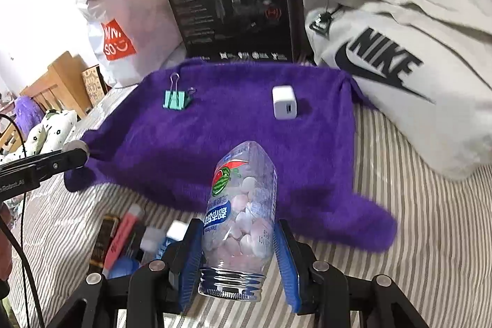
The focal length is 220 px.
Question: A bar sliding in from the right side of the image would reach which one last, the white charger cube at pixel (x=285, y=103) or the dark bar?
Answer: The dark bar

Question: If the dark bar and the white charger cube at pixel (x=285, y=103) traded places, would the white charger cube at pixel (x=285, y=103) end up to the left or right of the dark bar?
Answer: Left

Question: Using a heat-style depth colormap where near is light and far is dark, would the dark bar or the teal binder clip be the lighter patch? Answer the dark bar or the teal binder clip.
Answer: The dark bar

